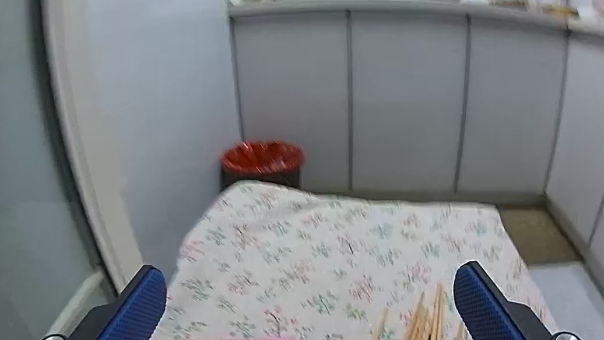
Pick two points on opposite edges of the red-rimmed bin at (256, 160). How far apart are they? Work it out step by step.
Real size ≈ 24.7 cm
Opposite edges: (221, 165), (302, 164)
Apparent size = √((302 − 221)² + (165 − 164)²) = 81 px
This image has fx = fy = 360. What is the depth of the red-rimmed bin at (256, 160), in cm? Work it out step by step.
Distance = focal length × real size ÷ apparent size = 360 × 24.7 ÷ 81 = 109.8 cm
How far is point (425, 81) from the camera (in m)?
1.131
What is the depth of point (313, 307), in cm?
51.8
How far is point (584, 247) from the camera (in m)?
0.915
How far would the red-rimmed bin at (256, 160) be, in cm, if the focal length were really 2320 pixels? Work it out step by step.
Distance = focal length × real size ÷ apparent size = 2320 × 24.7 ÷ 81 = 707.5 cm
